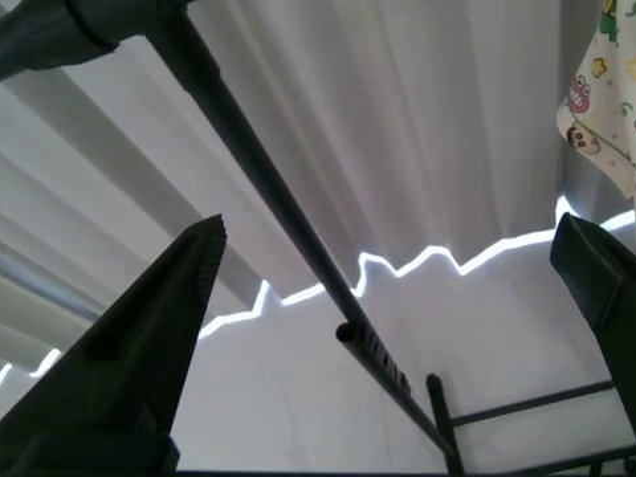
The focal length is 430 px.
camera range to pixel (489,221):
1148 millimetres.
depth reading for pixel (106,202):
1043 millimetres.
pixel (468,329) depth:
1185 millimetres.
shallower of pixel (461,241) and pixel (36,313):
Pixel (461,241).
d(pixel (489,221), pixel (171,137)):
826 millimetres.
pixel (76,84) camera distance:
800 millimetres.
